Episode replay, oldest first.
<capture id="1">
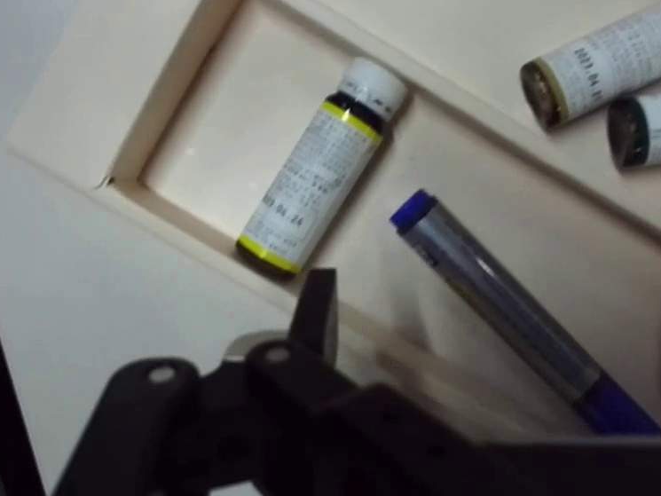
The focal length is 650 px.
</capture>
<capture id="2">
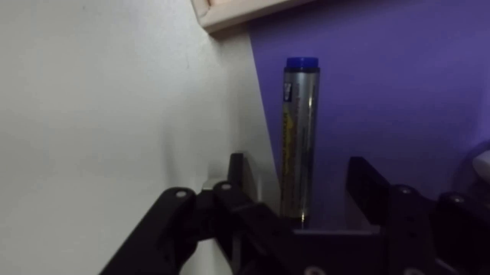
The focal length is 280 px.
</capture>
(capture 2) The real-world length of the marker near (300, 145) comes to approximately 3.5in.
